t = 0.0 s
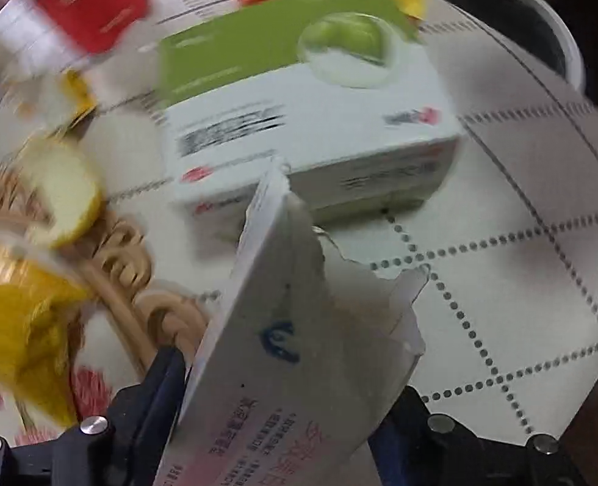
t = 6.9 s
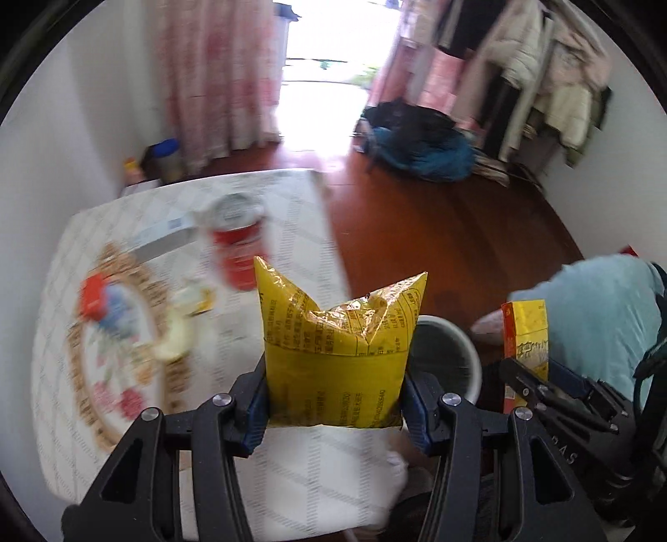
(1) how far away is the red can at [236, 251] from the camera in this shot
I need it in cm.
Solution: 24.2 centimetres or so.
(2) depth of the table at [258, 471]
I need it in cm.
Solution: The camera is 21.2 centimetres from the table at [258, 471].
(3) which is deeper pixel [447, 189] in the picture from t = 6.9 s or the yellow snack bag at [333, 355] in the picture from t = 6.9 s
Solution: That would be pixel [447, 189] in the picture from t = 6.9 s.
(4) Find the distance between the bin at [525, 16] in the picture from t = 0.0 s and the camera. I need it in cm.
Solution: 36.2 centimetres from the camera.
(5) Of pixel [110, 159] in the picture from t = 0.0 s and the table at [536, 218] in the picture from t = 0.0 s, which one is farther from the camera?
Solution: Pixel [110, 159] in the picture from t = 0.0 s is the farther one.
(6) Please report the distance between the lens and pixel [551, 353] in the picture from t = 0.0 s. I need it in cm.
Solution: Roughly 10.9 centimetres.
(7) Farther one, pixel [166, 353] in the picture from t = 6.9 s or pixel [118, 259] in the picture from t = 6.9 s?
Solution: Pixel [118, 259] in the picture from t = 6.9 s is the more distant one.
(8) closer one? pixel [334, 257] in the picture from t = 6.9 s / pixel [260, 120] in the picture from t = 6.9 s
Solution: Pixel [334, 257] in the picture from t = 6.9 s is the nearer one.
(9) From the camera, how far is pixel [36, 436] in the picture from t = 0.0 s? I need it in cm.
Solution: Estimated at 13.1 centimetres.
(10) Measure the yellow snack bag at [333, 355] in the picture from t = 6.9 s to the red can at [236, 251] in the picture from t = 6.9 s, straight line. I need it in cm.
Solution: Just about 19.7 centimetres.
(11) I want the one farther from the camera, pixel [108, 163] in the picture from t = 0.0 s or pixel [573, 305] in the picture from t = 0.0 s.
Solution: That's pixel [108, 163] in the picture from t = 0.0 s.
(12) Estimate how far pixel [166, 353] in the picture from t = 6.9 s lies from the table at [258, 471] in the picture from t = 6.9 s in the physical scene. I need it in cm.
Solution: It's about 17.1 centimetres.
